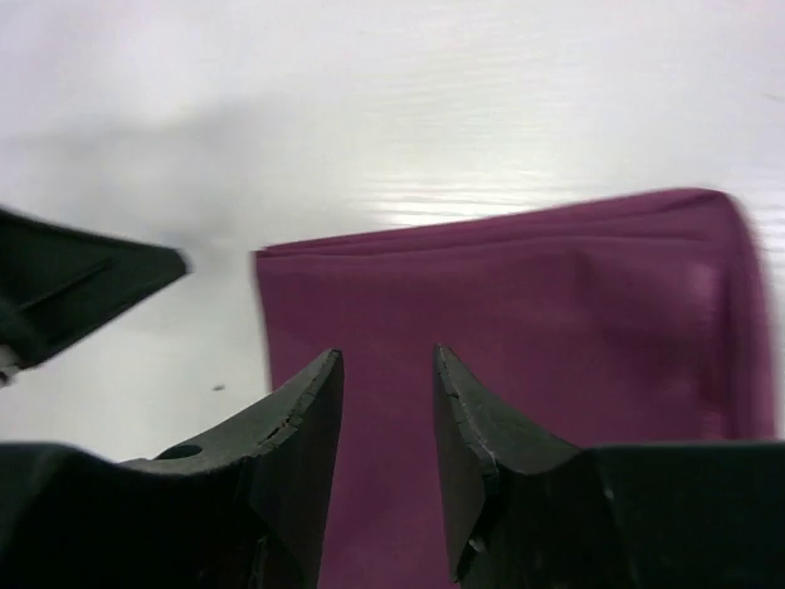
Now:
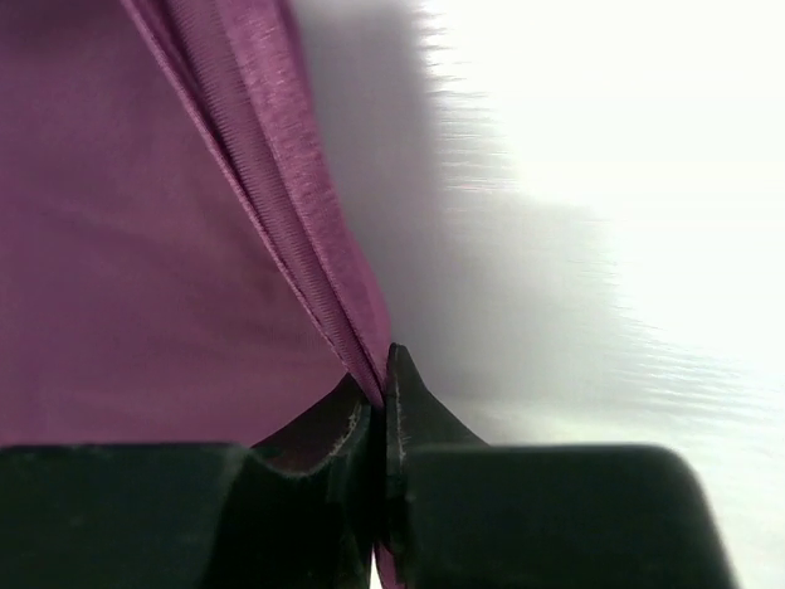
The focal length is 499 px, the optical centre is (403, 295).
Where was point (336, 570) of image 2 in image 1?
on the gripper
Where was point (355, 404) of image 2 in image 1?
on the gripper
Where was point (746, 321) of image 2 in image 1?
out of view
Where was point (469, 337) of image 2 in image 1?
out of view
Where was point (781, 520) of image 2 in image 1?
out of view
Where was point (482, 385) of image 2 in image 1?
out of view
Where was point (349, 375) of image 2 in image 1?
on the gripper
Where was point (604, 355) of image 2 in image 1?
out of view
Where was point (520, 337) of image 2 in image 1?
out of view
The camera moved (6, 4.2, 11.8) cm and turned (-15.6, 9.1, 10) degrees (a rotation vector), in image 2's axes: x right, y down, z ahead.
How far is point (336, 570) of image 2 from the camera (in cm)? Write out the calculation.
In image 1: it moves with the camera, so can't triangulate
Depth ≈ 6.7 cm
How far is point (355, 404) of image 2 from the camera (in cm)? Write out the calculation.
In image 1: it moves with the camera, so can't triangulate
Depth ≈ 9.9 cm
